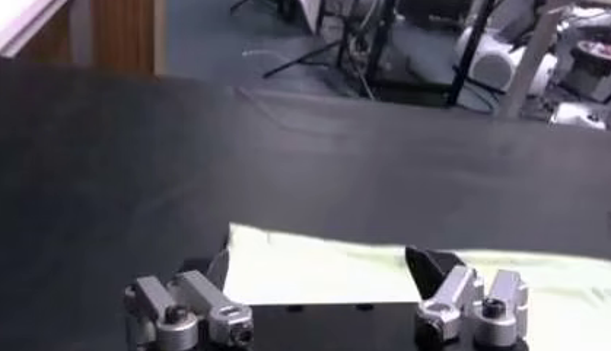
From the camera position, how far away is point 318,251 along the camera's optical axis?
0.310 m

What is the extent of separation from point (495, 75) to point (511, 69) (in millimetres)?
91

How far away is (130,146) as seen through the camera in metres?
0.363

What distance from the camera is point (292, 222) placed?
0.332 meters

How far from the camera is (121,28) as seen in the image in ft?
3.091

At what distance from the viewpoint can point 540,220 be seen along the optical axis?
1.276 feet

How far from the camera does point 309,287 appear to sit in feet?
0.934

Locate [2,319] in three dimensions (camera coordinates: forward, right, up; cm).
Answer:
(23.3, -14.6, -6.9)

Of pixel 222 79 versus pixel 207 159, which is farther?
pixel 222 79

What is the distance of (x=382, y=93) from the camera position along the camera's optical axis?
8.117 ft

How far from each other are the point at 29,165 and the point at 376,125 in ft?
0.975

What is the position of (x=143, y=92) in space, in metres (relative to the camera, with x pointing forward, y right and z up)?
(0.430, -0.147, 0.076)

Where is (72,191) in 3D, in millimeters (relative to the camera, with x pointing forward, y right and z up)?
(313, -153, -10)

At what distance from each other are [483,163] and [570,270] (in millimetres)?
131

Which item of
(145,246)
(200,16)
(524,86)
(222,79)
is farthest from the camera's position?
(200,16)

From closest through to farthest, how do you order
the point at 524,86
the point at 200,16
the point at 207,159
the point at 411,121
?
the point at 207,159
the point at 411,121
the point at 524,86
the point at 200,16

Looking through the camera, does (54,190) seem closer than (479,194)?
Yes

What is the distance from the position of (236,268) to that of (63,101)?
0.227 m

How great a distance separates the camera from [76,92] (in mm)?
410

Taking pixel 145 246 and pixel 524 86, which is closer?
pixel 145 246

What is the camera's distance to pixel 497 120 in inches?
20.74

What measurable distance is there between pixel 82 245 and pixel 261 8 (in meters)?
3.327

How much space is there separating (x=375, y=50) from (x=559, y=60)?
1575 mm
